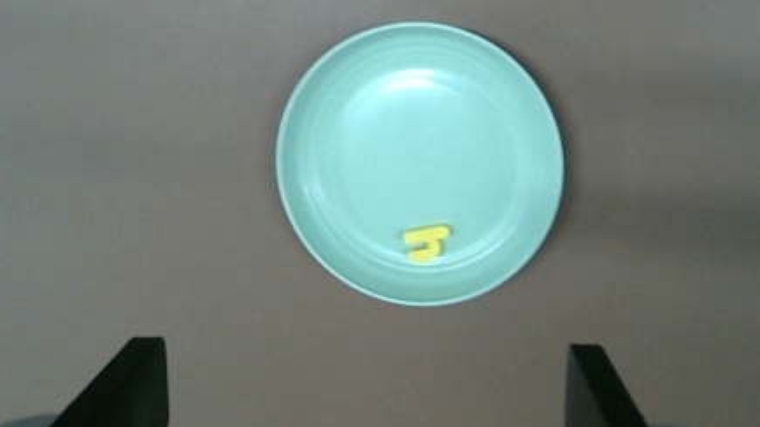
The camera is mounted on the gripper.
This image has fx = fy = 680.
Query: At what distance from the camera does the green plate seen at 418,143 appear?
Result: Close to 491 mm.
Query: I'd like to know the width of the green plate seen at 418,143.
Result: Around 201 mm, I'd say.
